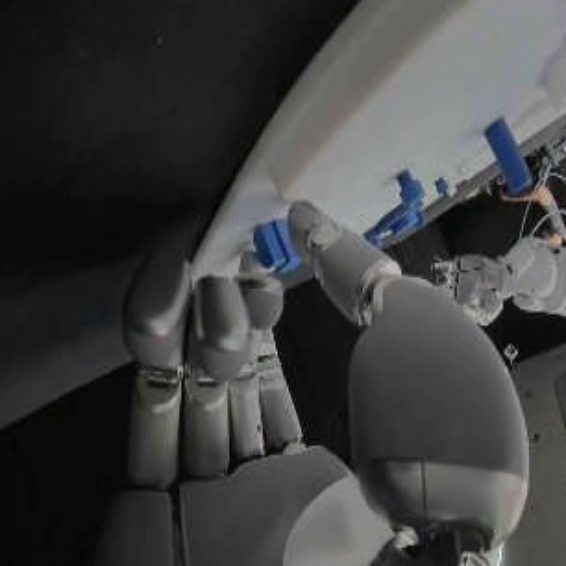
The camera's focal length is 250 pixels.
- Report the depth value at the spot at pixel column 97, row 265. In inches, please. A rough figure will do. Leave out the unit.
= 4
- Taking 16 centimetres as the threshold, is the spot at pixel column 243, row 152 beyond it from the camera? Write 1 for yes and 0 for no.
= 0
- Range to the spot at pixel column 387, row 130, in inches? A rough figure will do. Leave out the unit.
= 3
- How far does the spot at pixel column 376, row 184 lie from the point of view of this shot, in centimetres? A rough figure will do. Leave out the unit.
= 12
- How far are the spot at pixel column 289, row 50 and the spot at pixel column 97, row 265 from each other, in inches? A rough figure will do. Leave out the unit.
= 4
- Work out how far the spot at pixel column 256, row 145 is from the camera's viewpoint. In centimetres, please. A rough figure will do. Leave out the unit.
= 9
